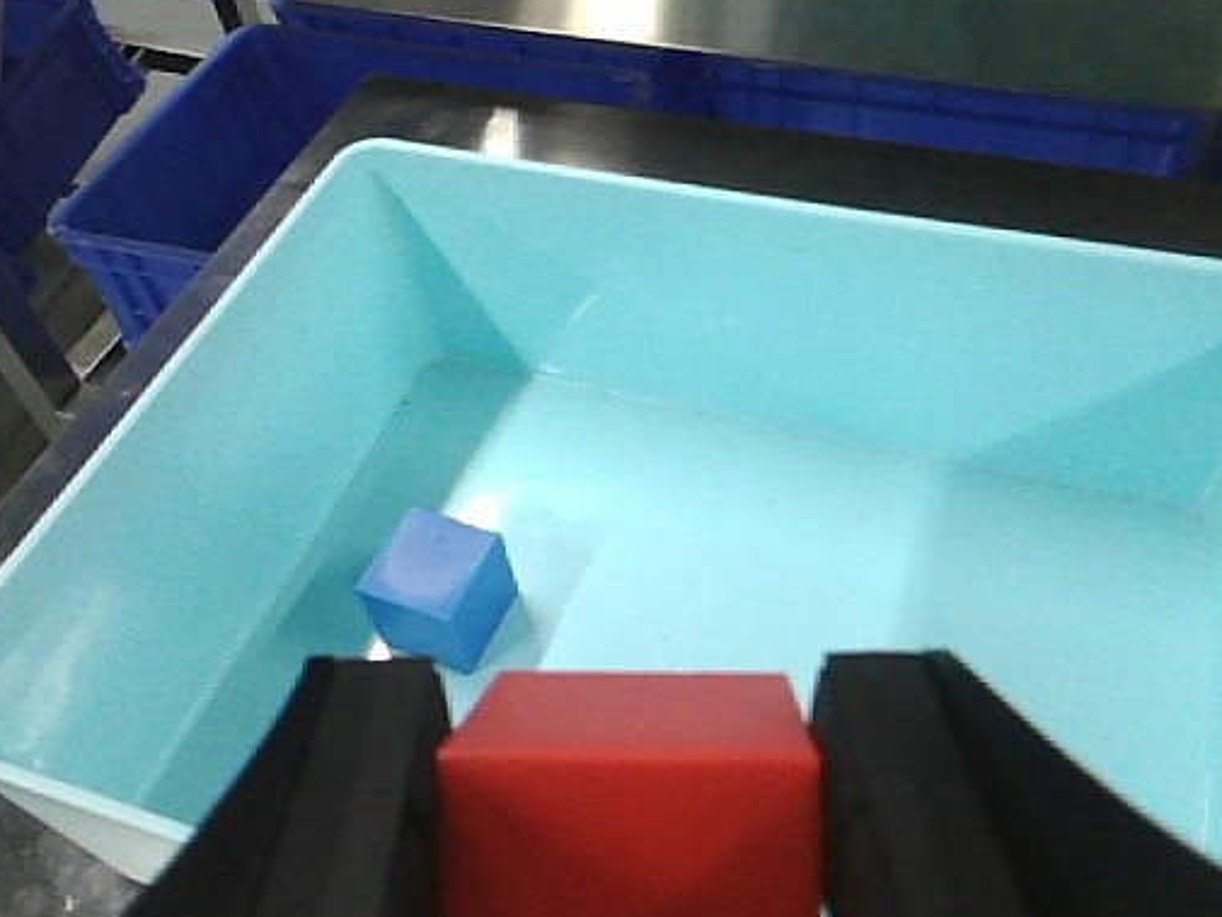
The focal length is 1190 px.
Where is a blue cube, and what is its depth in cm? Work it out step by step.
Pixel: (439, 589)
Opposite edges: (379, 554), (501, 623)
Apparent size = √((501 - 379)² + (623 - 554)²) = 140 px
Actual size ≈ 4.6 cm
Depth = focal length × actual size / apparent size = 1190 × 4.6 / 140 = 39.1 cm
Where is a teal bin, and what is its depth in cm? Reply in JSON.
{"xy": [163, 598], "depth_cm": 35.4}
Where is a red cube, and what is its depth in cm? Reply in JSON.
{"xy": [630, 864], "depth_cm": 10.3}
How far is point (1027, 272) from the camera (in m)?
0.350
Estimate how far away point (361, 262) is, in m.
0.416
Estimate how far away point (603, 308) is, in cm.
42.3
